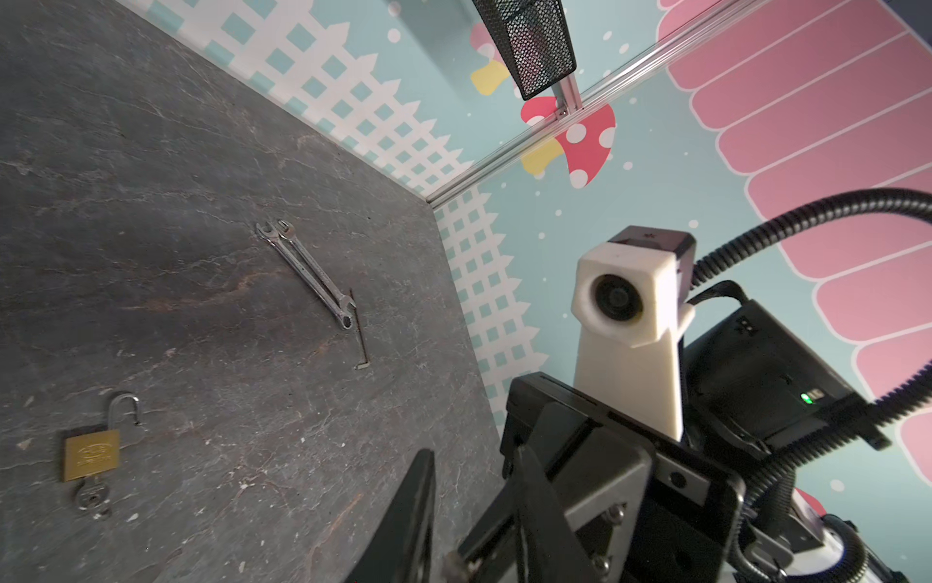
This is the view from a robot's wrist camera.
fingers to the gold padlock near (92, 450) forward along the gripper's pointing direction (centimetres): 8.7
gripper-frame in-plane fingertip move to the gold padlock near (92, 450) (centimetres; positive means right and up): -25.0, -10.2
